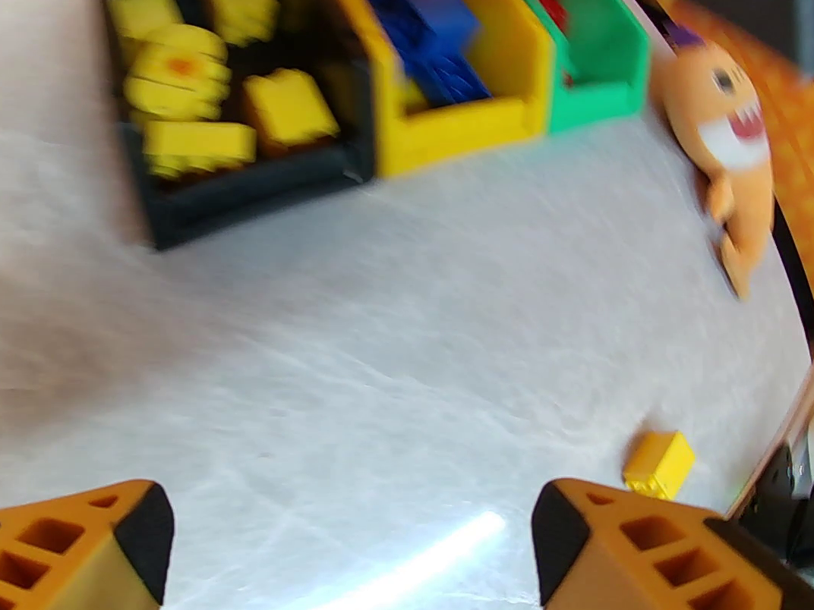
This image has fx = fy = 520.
Q1. The yellow bin near (512, 52) stays still: does the gripper need to go right to line up with it? Answer yes or no.
A1. yes

Q2. So in this frame, is the gripper off to the right or the left of the yellow lego near (657, 468)?
A2. left

Q3. Is the end effector offset to the left relative to the green bin near (604, 44)? Answer yes or no.
A3. yes

Q4. To get to the yellow bin near (512, 52), does the yellow lego near (657, 468) need to travel up or down in the frame?
A4. up

